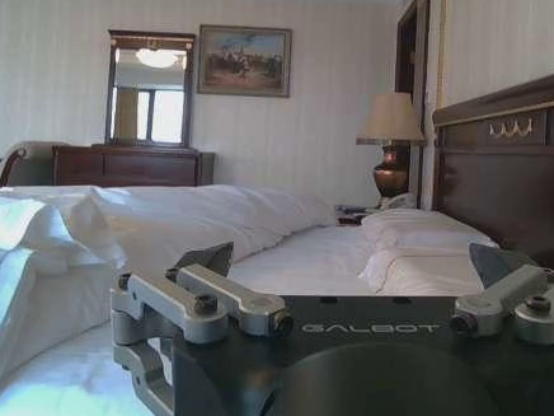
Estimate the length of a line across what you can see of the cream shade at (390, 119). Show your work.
Physical size ≈ 31.6 cm
Opposite edges: (390, 93), (390, 144)
Size in pixels = 144 - 93 = 51 px
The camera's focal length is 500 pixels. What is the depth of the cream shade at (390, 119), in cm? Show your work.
Distance from the camera = focal length · physical size / size in pixels = 500 · 31.6 / 51 = 309.8 cm
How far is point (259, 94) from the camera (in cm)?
426.3
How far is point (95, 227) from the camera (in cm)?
97.0
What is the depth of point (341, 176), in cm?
427.5
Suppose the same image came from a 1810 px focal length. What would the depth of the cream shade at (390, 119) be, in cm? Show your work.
Distance from the camera = focal length · physical size / size in pixels = 1810 · 31.6 / 51 = 1121.5 cm
